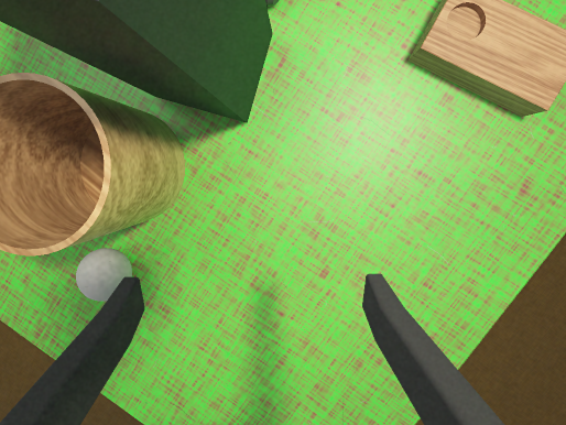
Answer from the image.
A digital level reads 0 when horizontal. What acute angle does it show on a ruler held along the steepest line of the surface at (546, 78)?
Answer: 0°.
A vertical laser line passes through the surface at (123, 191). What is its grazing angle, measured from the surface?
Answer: 0°.
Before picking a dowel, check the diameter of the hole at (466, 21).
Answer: 2.3 cm.
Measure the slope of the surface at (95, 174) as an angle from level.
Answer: 0°.
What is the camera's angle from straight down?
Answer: 7°.
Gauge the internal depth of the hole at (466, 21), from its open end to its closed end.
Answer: 0.7 cm.
